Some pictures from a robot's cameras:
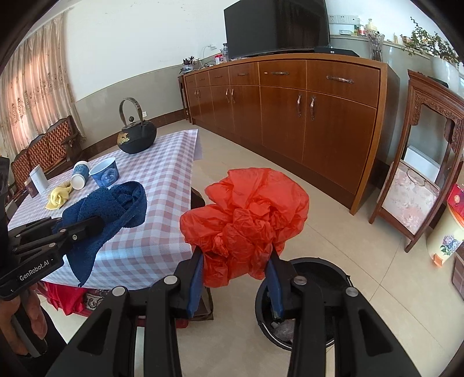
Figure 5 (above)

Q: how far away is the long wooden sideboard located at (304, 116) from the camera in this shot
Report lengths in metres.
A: Approximately 0.825 m.
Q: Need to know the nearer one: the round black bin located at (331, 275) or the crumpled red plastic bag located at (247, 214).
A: The crumpled red plastic bag.
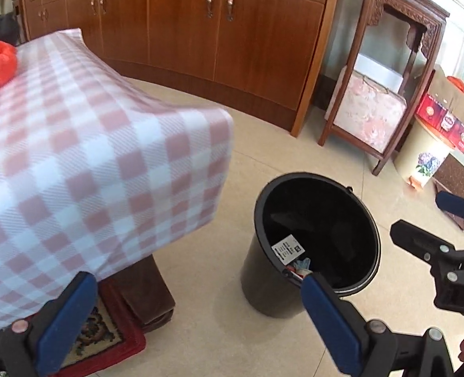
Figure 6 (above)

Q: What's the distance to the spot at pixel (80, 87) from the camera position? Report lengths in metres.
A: Approximately 0.144 m.
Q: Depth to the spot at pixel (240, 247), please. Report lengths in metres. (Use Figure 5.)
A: Approximately 0.097 m.
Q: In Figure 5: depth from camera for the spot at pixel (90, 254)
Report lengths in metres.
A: Approximately 0.118 m.
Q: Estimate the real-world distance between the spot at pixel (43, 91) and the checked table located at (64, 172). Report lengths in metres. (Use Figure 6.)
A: Approximately 0.107 m.
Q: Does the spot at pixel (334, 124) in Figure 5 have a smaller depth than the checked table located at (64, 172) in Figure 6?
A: No.
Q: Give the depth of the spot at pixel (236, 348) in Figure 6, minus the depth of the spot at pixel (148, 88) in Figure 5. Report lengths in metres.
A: -1.688 m.
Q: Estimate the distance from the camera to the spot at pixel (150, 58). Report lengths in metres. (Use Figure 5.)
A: Approximately 1.852 m.
